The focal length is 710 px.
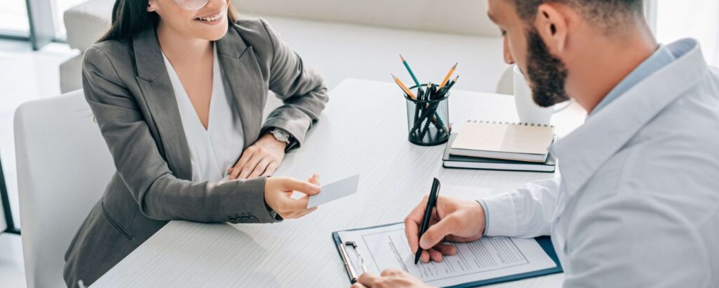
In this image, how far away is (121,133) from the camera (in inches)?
51.6

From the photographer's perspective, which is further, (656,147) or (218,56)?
(218,56)

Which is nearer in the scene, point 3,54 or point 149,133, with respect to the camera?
point 149,133

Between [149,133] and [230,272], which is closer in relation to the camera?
[230,272]

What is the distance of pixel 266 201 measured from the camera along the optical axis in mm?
1200

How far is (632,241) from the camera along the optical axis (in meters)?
0.75

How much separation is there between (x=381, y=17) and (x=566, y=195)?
2059 millimetres

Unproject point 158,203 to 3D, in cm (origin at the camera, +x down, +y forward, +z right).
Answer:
(11, 126, -36)

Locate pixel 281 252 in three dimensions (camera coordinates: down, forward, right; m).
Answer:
(0.17, 1.14, -0.13)

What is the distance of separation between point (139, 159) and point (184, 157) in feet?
0.34

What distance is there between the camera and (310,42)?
2725mm

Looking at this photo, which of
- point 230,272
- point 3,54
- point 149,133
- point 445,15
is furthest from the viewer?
point 3,54

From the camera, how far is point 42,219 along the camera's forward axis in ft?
4.59

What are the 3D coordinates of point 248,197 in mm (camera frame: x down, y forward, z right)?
(91, 1207, -189)

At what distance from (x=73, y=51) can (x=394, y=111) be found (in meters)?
2.92

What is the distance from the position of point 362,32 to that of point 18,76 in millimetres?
2039

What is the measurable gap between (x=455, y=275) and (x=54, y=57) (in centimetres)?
356

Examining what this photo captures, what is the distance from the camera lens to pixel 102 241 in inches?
55.5

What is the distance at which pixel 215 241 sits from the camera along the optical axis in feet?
3.85

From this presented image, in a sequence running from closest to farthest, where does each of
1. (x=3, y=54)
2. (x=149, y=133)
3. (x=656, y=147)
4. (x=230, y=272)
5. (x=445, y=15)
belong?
(x=656, y=147), (x=230, y=272), (x=149, y=133), (x=445, y=15), (x=3, y=54)

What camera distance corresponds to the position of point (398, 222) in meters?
1.21

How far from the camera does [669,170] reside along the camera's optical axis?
77cm

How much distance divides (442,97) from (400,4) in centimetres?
142
